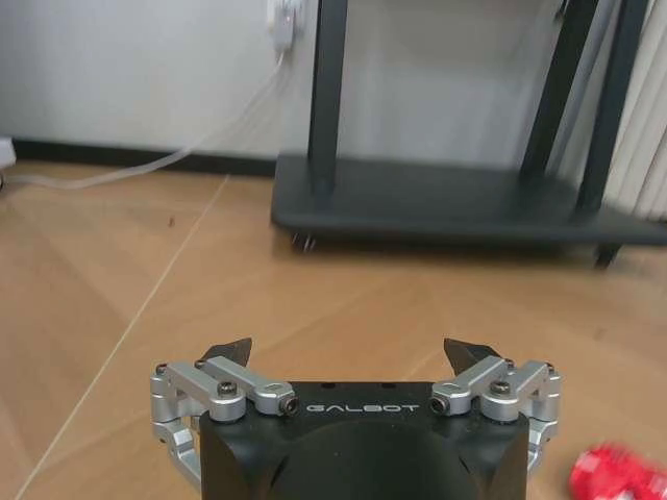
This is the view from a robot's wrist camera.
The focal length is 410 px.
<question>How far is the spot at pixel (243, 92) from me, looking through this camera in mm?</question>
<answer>972 mm.</answer>
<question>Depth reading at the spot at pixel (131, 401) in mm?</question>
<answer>386 mm.</answer>
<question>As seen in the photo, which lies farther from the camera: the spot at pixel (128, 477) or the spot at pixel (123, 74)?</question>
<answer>The spot at pixel (123, 74).</answer>
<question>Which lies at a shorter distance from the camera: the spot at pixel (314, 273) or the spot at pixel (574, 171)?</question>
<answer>The spot at pixel (314, 273).</answer>
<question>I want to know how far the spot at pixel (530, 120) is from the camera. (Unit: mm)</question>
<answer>1029 mm.</answer>
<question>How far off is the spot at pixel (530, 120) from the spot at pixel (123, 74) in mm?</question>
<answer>998 mm.</answer>
